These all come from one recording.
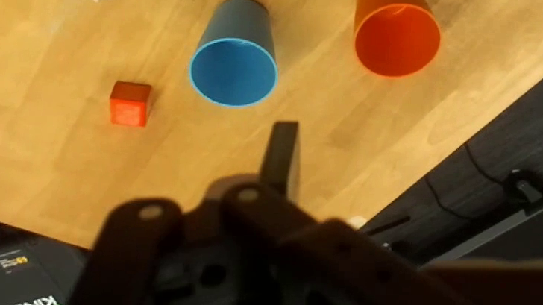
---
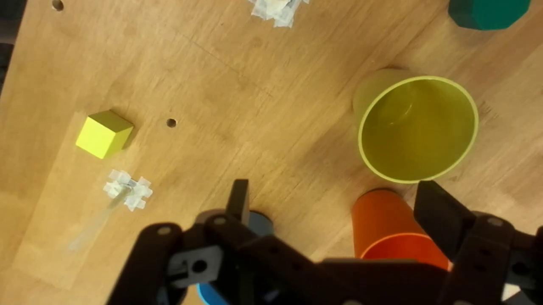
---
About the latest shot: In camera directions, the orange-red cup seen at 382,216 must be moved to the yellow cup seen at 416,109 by 2.9 centimetres right, 9.5 centimetres up and 0.2 centimetres back.
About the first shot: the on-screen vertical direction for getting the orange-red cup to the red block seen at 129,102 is down
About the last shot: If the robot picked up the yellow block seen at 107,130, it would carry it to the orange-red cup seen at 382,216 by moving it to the right in the frame.
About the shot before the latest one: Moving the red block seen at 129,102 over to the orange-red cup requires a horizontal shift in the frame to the right.
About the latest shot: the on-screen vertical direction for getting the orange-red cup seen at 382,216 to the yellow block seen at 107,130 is up
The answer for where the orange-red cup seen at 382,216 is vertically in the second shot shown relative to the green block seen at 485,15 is down.
